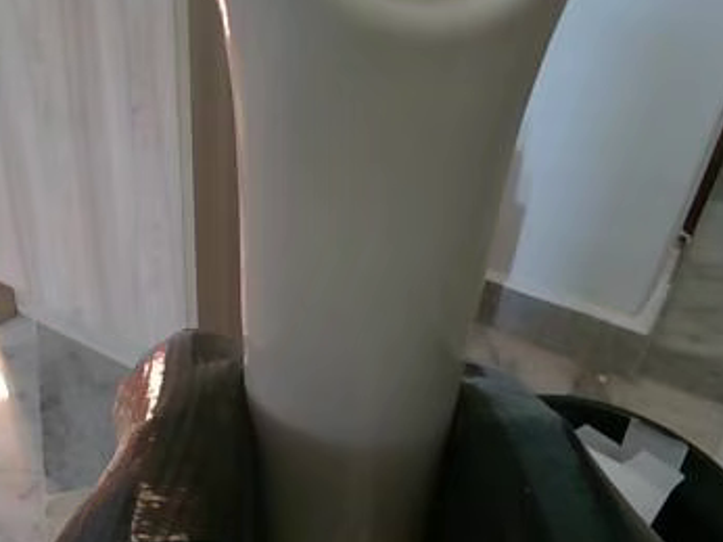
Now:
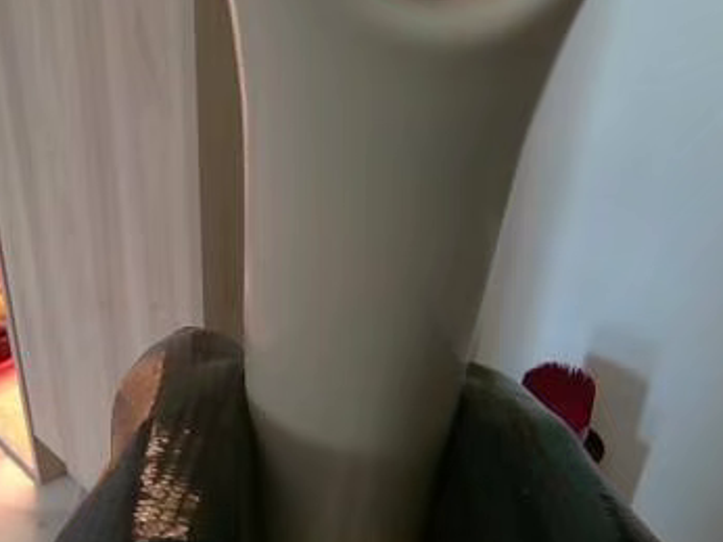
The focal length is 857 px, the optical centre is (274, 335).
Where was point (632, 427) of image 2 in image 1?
[512, 194]
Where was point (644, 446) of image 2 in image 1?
[521, 209]
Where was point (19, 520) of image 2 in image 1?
out of view
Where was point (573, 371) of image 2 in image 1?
hidden
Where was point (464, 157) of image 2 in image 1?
on the gripper
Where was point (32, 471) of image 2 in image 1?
out of view
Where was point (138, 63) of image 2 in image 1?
out of view
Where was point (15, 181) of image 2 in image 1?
out of view
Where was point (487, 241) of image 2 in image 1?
on the gripper
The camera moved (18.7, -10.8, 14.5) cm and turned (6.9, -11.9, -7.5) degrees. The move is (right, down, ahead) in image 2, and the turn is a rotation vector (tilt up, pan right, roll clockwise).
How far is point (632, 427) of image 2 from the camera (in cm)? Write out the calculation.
Same point in image 1: (512, 194)
Lens distortion: small
Corrected for the turn = (512, 194) rotated by (-6.9, 11.9, 7.5) degrees = (726, 338)
Shift in x = 726 - 632 = 94 px
Pixels from centre = 726 - 274 = 452 px
Depth = (focal length × move right - pixels from centre × move ahead) / shift = (857 × 18.7 - 452 × 14.5) / 94 = (16025.9 - 6554) / 94 = 9471.9 / 94 = 100.8 cm
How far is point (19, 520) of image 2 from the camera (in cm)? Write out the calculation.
Same point in image 1: out of view, so can't triangulate
Depth by eye ≈ 119.5 cm
